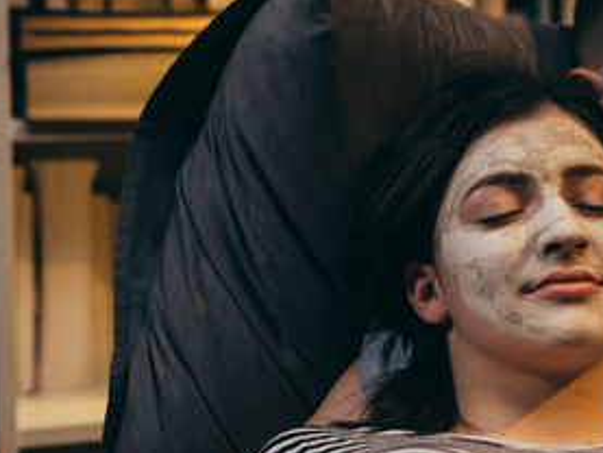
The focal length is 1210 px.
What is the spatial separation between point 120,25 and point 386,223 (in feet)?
2.46

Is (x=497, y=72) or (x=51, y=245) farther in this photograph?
(x=51, y=245)

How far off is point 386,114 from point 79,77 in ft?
2.11

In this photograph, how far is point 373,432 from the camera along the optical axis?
1.02m

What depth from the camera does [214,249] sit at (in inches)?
49.8

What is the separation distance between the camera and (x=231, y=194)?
1.26m

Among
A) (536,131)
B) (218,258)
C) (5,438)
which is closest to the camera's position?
(536,131)

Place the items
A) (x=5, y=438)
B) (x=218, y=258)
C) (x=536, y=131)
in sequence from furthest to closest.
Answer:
(x=5, y=438) → (x=218, y=258) → (x=536, y=131)

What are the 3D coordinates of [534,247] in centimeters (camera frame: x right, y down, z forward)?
(19, 2, 99)

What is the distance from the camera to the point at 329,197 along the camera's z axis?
121cm

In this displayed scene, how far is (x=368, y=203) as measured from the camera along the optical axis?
115 centimetres

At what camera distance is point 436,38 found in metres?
1.26

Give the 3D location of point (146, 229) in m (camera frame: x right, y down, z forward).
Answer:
(-0.17, 0.00, 1.36)

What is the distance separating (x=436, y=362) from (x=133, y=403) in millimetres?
341

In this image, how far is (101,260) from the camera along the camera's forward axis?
75.8 inches

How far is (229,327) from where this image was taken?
1240 mm

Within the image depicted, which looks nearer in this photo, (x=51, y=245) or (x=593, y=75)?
(x=593, y=75)

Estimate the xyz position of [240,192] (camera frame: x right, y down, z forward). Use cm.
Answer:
(-6, -3, 125)

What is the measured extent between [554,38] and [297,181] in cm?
42

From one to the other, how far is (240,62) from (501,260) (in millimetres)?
390

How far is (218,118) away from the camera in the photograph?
50.6 inches

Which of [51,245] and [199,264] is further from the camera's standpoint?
[51,245]

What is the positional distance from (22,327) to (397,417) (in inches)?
37.6
